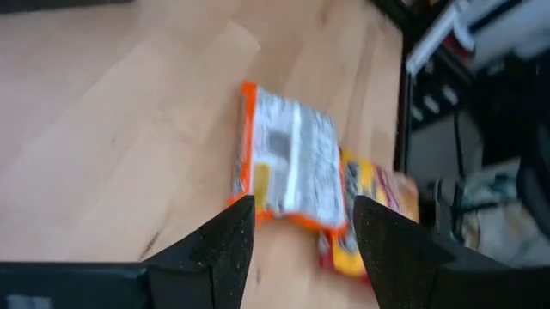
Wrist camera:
the orange-white packet located at (287, 170) distance (gripper tips): 12.9 cm.
